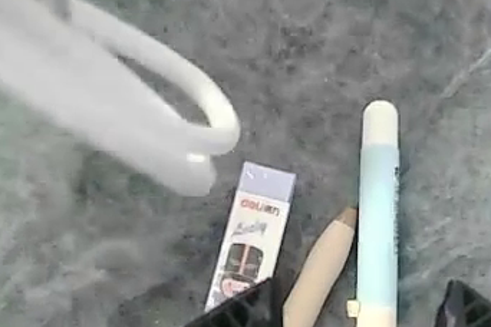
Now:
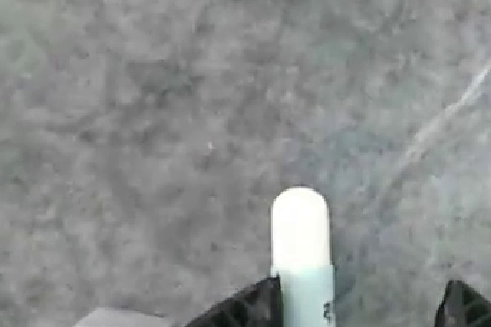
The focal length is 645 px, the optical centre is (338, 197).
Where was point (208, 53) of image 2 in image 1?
[329, 28]
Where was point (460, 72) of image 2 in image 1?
[477, 49]
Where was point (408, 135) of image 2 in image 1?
[446, 81]
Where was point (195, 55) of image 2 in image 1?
[321, 29]
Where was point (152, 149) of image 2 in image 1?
[292, 77]
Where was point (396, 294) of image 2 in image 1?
[436, 176]
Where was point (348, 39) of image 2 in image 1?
[412, 25]
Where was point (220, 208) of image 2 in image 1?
[329, 116]
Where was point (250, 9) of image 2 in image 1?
[356, 5]
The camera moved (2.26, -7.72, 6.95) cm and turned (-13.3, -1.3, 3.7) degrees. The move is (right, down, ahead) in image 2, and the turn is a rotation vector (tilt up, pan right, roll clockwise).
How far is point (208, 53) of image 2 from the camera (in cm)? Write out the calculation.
In image 1: (329, 28)
Lens distortion: small
Corrected for the turn = (329, 28) rotated by (13.3, 1.3, -3.7) degrees = (326, -145)
Shift in y = -145 - 53 = -198 px
Pixels from centre = -145 - 197 = -342 px
Depth = (focal length * move down - pixels from centre * move ahead) / shift = (645 * (-7.72) - (-342) * 6.95) / (-198) = (-4979.4 - (-2376.9)) / (-198) = -2602.5 / (-198) = 13.1 cm
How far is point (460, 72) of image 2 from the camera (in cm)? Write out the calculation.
In image 1: (477, 49)
Lens distortion: small
Corrected for the turn = (477, 49) rotated by (13.3, 1.3, -3.7) degrees = (490, -132)
Shift in y = -132 - 72 = -204 px
Pixels from centre = -132 - 197 = -329 px
Depth = (focal length * move down - pixels from centre * move ahead) / shift = (645 * (-7.72) - (-329) * 6.95) / (-204) = (-4979.4 - (-2286.55)) / (-204) = -2692.85 / (-204) = 13.2 cm
